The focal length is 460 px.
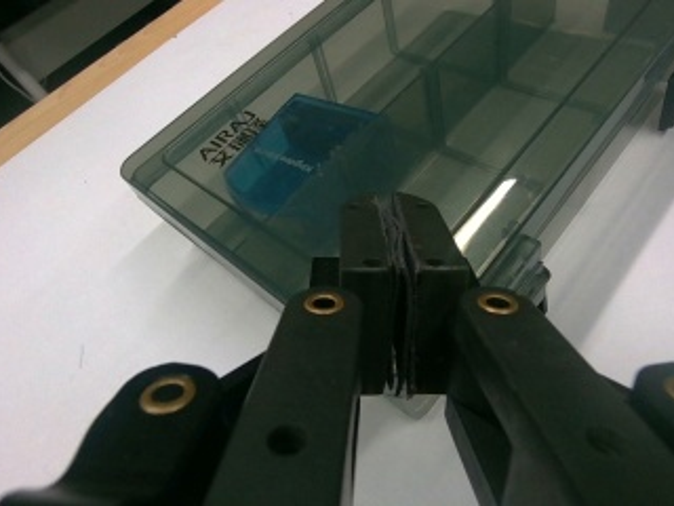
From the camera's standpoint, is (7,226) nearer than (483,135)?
No

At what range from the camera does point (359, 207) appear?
4.35 inches

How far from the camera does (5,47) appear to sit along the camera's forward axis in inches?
50.81

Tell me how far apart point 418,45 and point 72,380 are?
0.736 ft

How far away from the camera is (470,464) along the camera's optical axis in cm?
7.5

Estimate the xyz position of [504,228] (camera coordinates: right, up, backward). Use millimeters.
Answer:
(40, 6, -109)

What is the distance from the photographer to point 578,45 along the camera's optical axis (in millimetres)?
207

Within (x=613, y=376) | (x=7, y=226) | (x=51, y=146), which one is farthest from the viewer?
(x=51, y=146)

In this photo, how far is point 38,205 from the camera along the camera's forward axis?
252 mm

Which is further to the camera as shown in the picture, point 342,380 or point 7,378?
point 7,378

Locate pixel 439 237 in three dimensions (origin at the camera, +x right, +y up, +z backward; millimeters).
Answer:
(21, 3, -93)

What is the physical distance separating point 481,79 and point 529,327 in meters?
0.15

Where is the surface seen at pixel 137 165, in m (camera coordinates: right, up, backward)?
(-0.071, 0.031, -0.166)

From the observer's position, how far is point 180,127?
6.90 inches

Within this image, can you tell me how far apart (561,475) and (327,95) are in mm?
200

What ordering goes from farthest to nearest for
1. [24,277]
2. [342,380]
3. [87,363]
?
[24,277]
[87,363]
[342,380]

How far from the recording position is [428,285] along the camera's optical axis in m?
0.08

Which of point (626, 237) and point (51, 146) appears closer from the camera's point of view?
point (626, 237)

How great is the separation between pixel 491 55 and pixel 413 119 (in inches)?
2.03

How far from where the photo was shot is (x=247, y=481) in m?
0.05

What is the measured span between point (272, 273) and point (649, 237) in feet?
0.41

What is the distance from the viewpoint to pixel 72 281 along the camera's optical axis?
0.21 metres

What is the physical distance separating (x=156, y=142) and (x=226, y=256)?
0.208 feet
